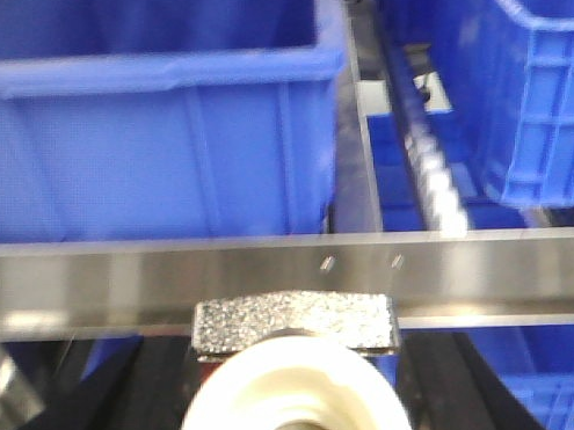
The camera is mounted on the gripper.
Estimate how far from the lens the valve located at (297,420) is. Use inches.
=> About 4.2 inches
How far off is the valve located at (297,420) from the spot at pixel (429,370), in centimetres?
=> About 2.6 centimetres
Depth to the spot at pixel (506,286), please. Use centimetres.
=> About 48.8 centimetres
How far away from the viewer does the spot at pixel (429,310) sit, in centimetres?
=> About 49.9 centimetres
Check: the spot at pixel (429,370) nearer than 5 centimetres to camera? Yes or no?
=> No
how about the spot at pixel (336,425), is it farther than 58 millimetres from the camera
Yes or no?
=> Yes
